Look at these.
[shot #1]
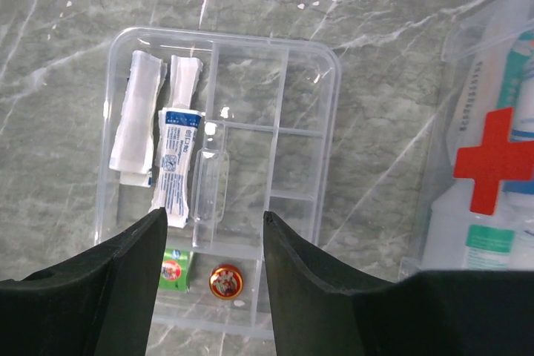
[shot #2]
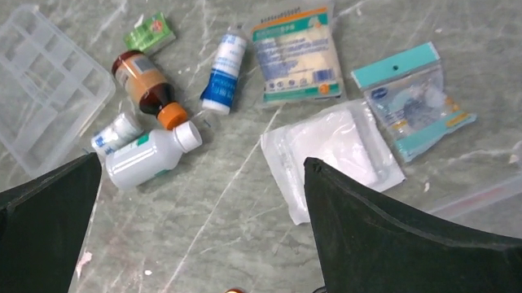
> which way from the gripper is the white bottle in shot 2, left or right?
Left.
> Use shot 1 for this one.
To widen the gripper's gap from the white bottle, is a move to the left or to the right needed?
Left.
